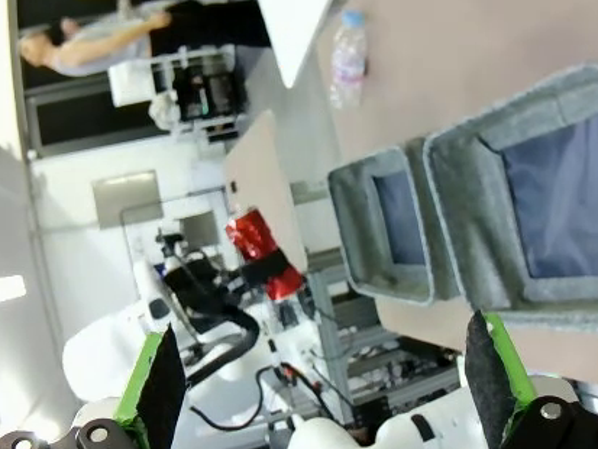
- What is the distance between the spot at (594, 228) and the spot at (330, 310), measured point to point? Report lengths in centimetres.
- 149.5 centimetres
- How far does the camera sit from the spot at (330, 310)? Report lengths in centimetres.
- 192.3 centimetres
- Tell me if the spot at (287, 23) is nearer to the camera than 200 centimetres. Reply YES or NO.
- YES
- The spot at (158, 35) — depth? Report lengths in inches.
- 117.2 inches
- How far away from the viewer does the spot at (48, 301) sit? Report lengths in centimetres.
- 514.4 centimetres
